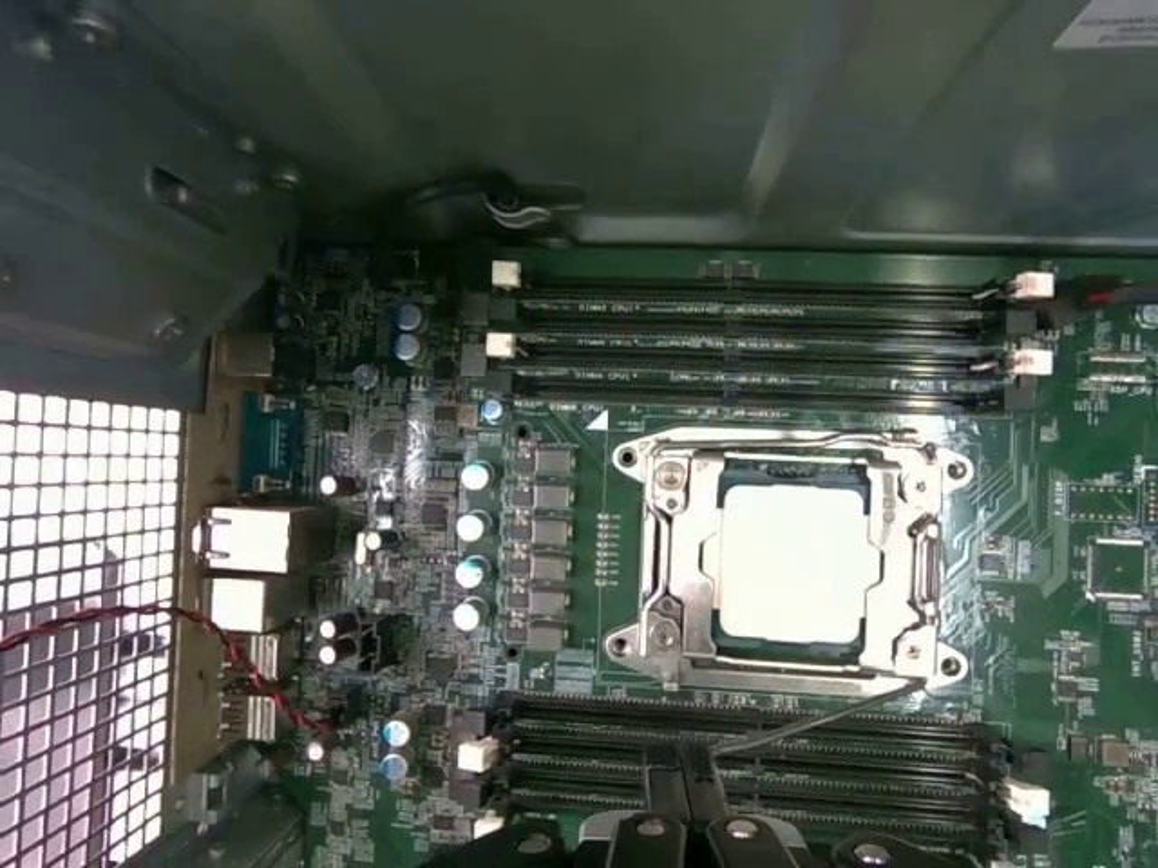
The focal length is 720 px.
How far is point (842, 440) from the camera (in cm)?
20.7
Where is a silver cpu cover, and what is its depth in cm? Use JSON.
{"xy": [789, 552], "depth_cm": 20.5}
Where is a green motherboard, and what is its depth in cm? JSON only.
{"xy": [1052, 534], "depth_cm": 21.0}
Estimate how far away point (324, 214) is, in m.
0.204
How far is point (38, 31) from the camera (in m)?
0.113
